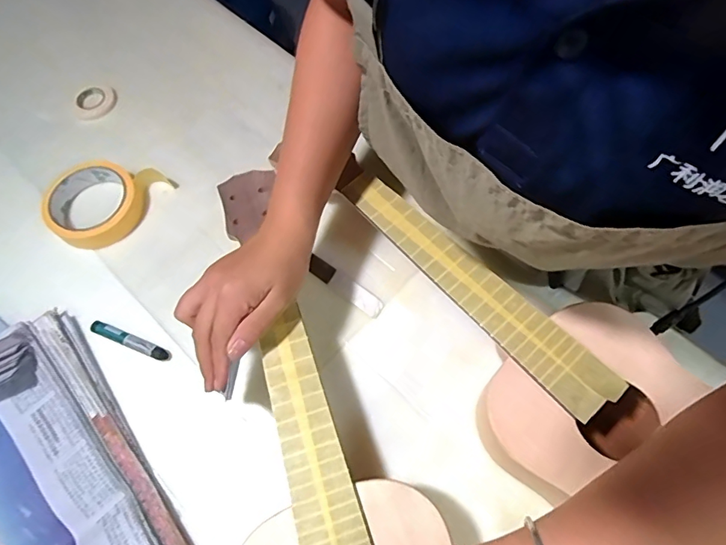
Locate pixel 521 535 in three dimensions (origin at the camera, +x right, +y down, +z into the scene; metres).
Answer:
(0.090, 0.148, 0.263)

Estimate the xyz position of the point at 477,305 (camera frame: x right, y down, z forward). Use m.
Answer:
(0.093, 0.027, 0.378)

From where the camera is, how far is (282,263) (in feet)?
1.176

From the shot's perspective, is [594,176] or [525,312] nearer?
[594,176]

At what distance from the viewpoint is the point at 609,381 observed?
1.120 feet

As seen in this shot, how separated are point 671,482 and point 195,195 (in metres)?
0.479

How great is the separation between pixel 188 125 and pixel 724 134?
525 mm

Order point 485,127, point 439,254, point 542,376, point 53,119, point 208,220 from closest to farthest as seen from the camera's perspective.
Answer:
point 485,127 < point 542,376 < point 439,254 < point 208,220 < point 53,119

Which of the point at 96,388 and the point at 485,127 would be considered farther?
the point at 96,388

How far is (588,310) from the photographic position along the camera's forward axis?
0.371 meters

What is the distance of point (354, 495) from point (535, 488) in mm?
146

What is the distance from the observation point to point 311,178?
1.229ft

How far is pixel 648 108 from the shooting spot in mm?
160

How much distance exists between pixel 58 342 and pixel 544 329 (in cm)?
42.9

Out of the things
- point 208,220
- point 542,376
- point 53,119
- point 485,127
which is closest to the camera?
point 485,127

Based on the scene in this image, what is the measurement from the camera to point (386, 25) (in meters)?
0.218

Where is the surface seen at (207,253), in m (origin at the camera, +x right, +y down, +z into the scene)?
(-0.168, -0.020, 0.502)

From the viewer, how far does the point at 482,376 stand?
1.354 ft

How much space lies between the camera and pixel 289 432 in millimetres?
341

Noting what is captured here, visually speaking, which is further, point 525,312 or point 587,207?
point 525,312

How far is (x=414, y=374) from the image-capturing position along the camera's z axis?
41.9 centimetres

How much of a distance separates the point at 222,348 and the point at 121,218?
0.223 meters

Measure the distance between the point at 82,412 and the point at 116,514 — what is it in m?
0.092
